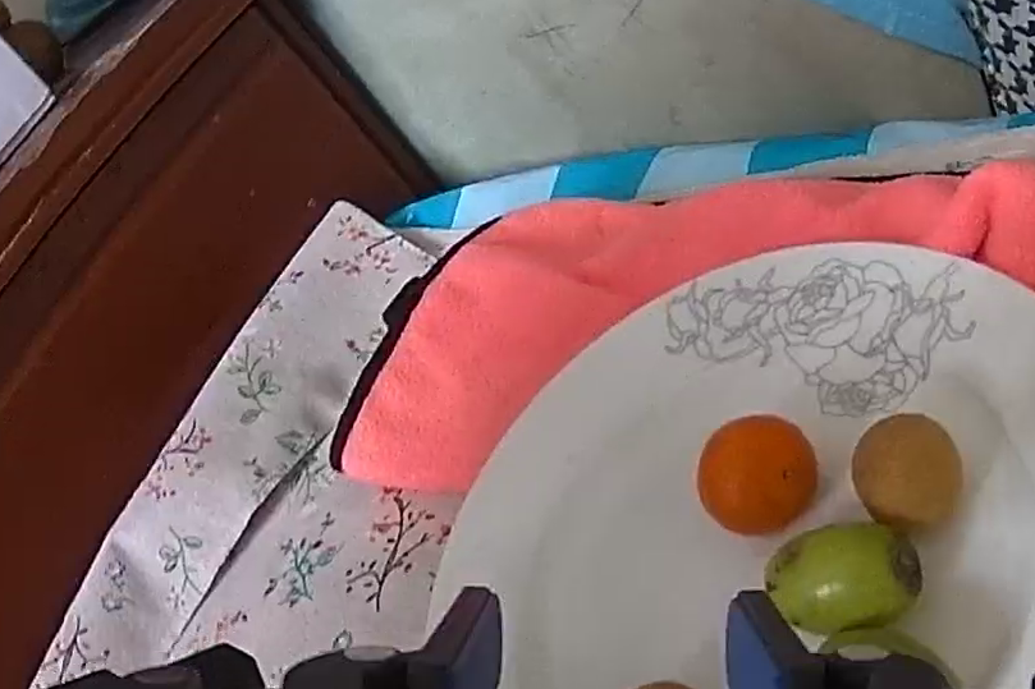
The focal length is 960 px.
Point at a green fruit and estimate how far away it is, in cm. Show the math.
Location: (856, 575)
Endpoints: (834, 524), (852, 629)
Span in pixels = sqrt((852 - 834)**2 + (629 - 524)**2) = 107 px
Real span ~ 2.5 cm
Depth = focal length * real span / span in pixels = 960 * 2.5 / 107 = 22.4 cm
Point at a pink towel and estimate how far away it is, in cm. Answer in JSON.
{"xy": [479, 332], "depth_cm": 35.1}
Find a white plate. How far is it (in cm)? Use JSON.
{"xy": [600, 552], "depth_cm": 27.9}
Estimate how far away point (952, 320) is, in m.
0.251
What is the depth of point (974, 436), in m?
0.235
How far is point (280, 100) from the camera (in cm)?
46.5
